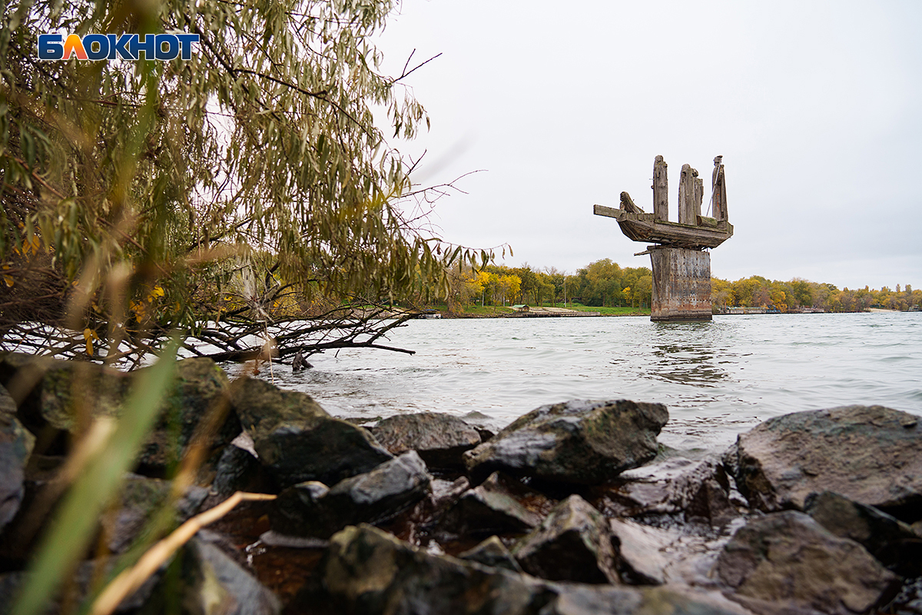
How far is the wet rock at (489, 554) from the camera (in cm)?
193.5
